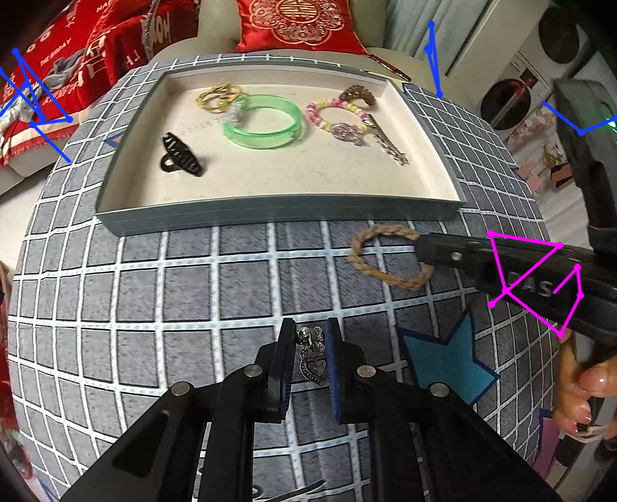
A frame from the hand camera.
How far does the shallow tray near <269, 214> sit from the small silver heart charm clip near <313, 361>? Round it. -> 10 cm
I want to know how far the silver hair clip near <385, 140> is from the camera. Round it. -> 21 cm
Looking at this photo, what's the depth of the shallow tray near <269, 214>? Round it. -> 15 cm
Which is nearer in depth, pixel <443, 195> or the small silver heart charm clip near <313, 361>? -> the small silver heart charm clip near <313, 361>
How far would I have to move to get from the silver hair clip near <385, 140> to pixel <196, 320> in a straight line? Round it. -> 23 cm
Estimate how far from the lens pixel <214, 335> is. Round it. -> 13 cm
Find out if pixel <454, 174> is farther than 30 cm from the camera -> no
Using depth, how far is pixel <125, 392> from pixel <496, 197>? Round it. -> 45 cm
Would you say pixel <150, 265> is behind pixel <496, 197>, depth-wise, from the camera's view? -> no
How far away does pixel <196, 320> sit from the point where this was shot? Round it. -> 13 cm
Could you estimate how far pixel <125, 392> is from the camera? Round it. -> 10 cm
